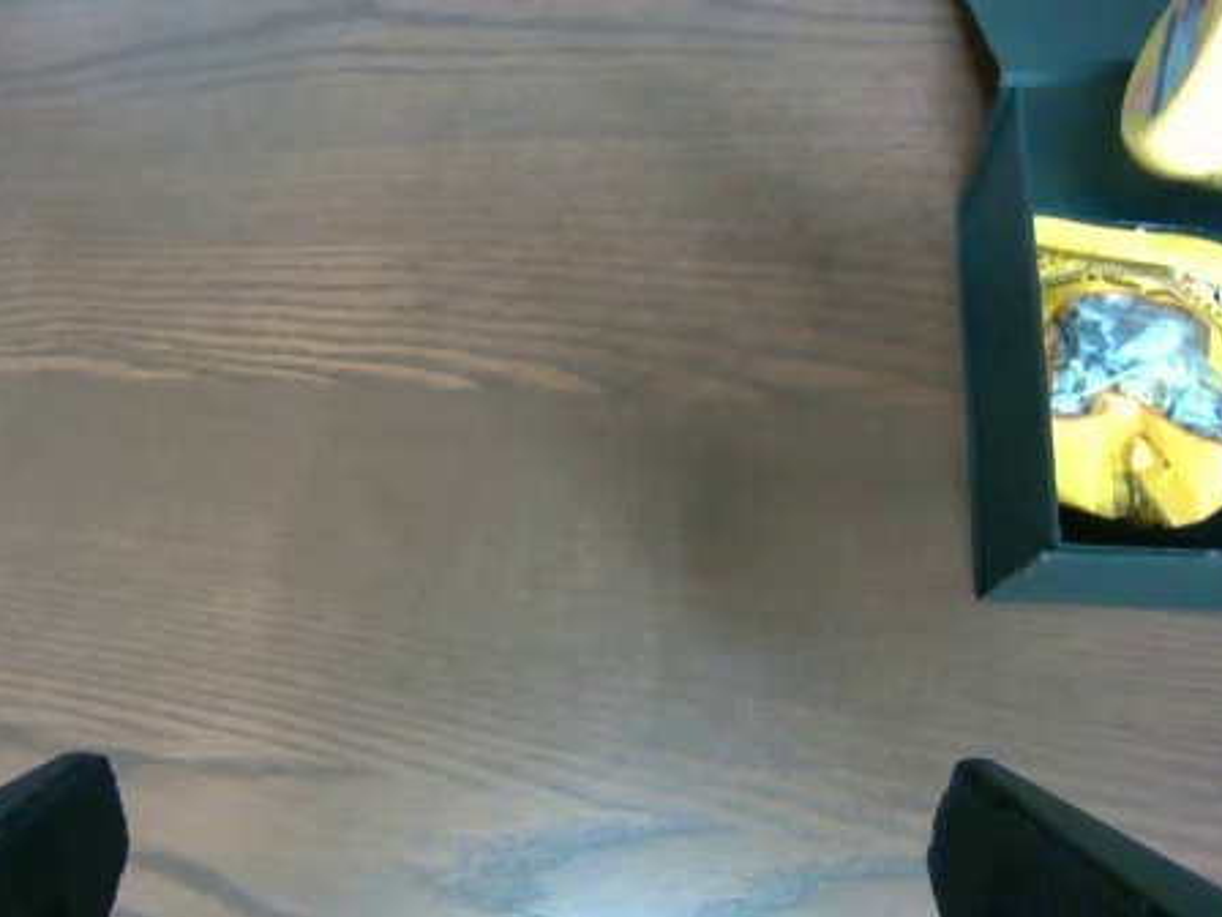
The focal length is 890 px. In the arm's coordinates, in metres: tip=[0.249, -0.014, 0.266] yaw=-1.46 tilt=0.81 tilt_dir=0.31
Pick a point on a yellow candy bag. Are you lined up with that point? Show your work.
Yellow candy bag: at (1157, 298)
Going straight down, the gripper lands at: (661, 801)
Error right in the image: about 0.191 m
Error up in the image: about 0.174 m
Image right, in the arm's axes = (cos(yaw), sin(yaw)) = (cos(-1.46), sin(-1.46)) = (0.111, -0.994)
Image up, in the arm's axes = (-sin(yaw), cos(yaw)) = (0.994, 0.111)
Move = error right * image right + error up * image up = 0.191 * (0.111, -0.994) + 0.174 * (0.994, 0.111) = (0.194, -0.171) m
New position = tip + move = (0.249, -0.014) + (0.194, -0.171) = (0.443, -0.185) m
Length of the move = sqrt(0.194^2 + (-0.171)^2) = 0.259 m
Lined up (within 0.02 m)? 0.259 >= 0.02, so no
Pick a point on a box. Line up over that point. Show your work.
Box: at (1067, 558)
Going straight down, the gripper lands at: (661, 801)
Error right in the image: about 0.137 m
Error up in the image: about 0.073 m
Image right, in the arm's axes = (cos(yaw), sin(yaw)) = (cos(-1.46), sin(-1.46)) = (0.111, -0.994)
Image up, in the arm's axes = (-sin(yaw), cos(yaw)) = (0.994, 0.111)
Move = error right * image right + error up * image up = 0.137 * (0.111, -0.994) + 0.073 * (0.994, 0.111) = (0.088, -0.128) m
New position = tip + move = (0.249, -0.014) + (0.088, -0.128) = (0.337, -0.142) m
Length of the move = sqrt(0.088^2 + (-0.128)^2) = 0.155 m
Lined up before the move (within 0.02 m)? 0.155 >= 0.02, so no
